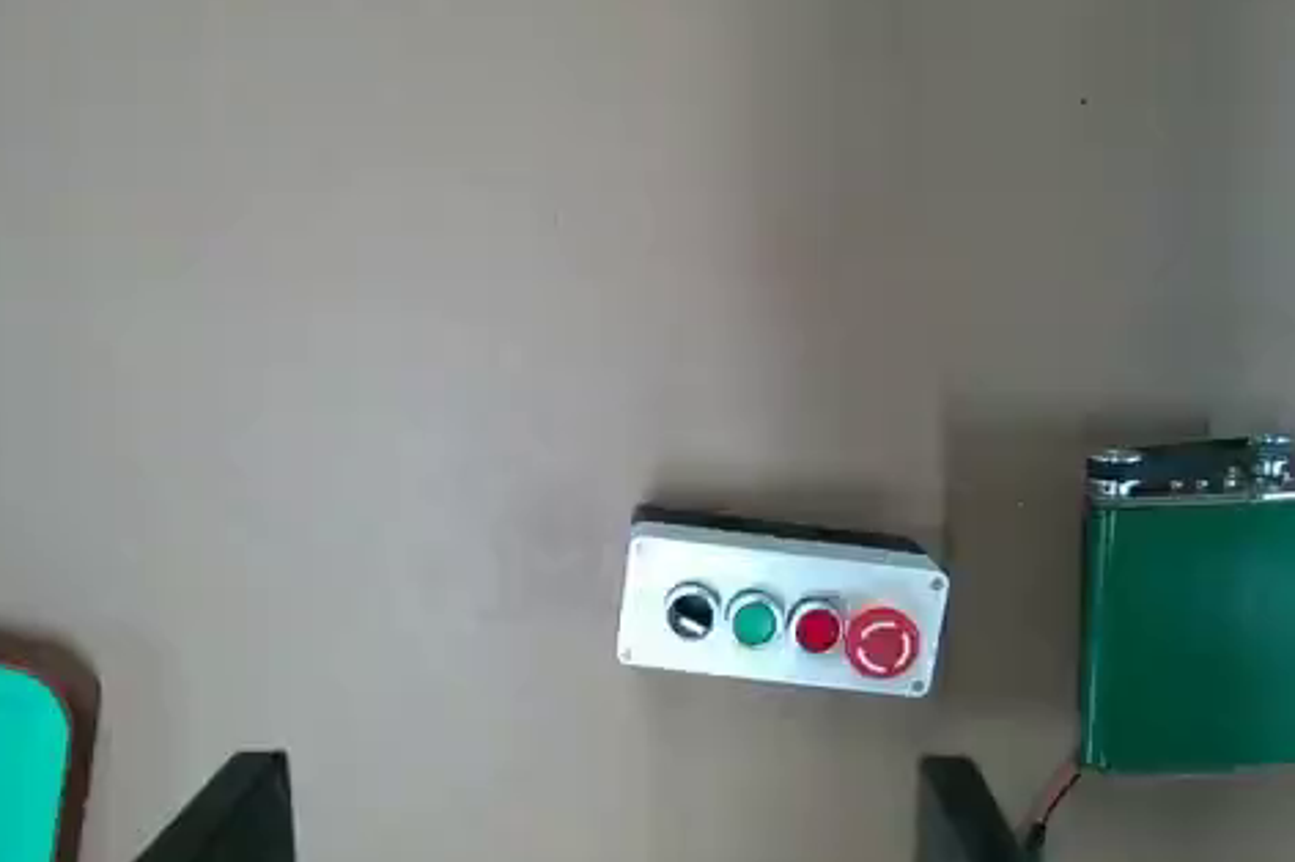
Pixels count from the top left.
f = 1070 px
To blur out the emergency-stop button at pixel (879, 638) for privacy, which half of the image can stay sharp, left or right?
Left
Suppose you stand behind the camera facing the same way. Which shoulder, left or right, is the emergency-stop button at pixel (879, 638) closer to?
Right
